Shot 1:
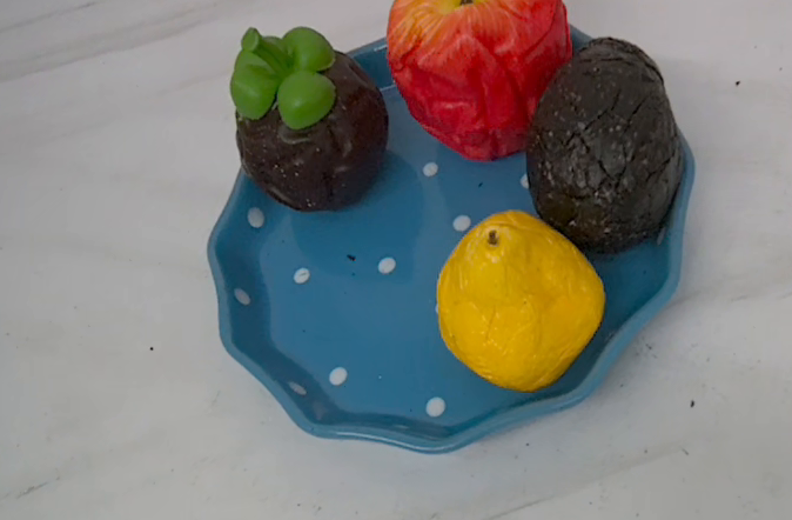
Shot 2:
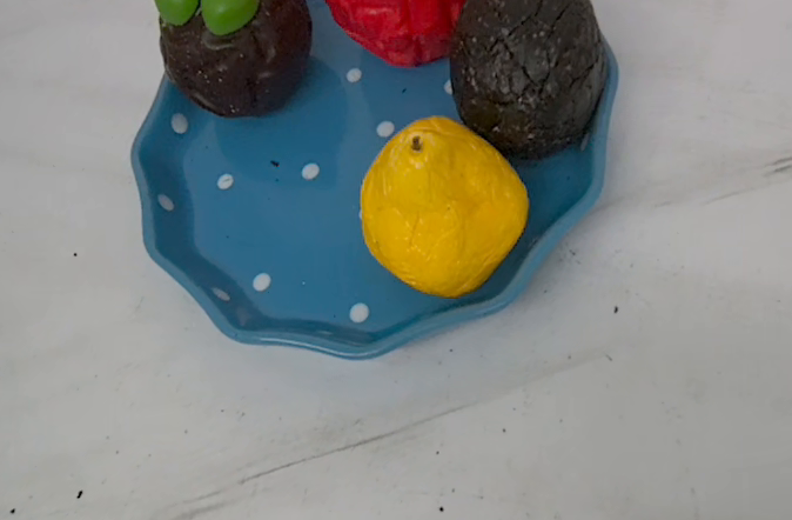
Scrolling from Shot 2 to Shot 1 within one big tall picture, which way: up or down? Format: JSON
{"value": "up"}

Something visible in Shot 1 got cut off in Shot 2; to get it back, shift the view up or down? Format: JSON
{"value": "up"}

